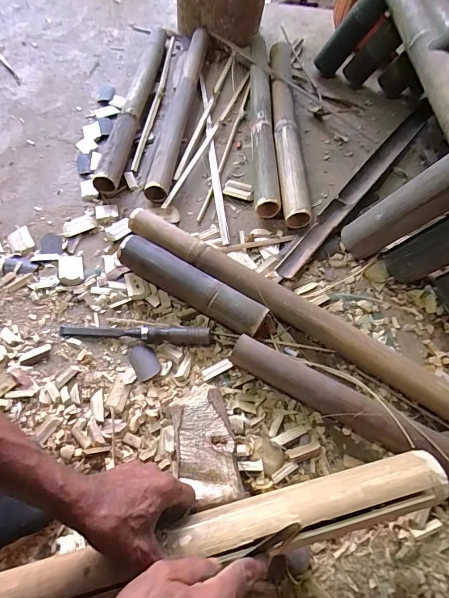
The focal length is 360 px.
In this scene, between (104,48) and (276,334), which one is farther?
(104,48)

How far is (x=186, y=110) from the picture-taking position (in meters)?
0.84

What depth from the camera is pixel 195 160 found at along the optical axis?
2.558 ft

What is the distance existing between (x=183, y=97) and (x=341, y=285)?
23.63 inches

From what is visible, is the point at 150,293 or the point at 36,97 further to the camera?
the point at 36,97

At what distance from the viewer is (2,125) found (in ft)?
2.57

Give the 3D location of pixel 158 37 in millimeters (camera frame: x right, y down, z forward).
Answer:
(-186, -733, 962)

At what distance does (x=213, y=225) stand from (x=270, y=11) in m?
1.00

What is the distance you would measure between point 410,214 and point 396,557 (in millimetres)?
477

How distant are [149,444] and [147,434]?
0.01 m

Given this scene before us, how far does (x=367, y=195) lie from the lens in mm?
764

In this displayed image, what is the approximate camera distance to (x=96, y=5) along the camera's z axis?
3.484ft

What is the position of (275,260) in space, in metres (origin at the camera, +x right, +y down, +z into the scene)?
(0.091, -0.072, 0.668)

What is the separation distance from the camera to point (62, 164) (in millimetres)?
745

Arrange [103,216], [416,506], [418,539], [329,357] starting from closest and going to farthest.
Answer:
[416,506], [418,539], [329,357], [103,216]

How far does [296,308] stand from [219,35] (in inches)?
35.58

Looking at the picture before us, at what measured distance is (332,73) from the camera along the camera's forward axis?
99.0cm

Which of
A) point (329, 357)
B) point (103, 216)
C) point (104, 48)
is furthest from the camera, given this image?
point (104, 48)

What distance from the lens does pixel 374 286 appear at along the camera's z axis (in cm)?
67.6

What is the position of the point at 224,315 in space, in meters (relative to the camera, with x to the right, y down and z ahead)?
(-0.001, 0.025, 0.563)

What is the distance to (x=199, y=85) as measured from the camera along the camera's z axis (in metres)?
0.90

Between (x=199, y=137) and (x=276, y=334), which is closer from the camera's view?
(x=276, y=334)

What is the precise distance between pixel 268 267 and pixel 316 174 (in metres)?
0.29
